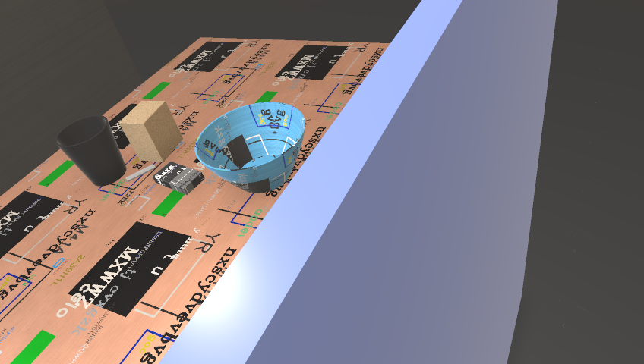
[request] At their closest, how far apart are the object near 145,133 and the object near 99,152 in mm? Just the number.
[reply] 13
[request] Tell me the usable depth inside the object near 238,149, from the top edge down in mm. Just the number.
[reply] 69
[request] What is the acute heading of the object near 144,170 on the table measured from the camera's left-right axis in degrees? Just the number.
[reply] 33
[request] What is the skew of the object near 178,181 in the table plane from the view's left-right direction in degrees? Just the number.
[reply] 34
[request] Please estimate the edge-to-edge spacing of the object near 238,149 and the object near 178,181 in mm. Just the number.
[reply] 41
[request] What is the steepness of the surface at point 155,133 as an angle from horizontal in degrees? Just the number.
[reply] 90
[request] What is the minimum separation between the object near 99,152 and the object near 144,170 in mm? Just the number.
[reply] 15
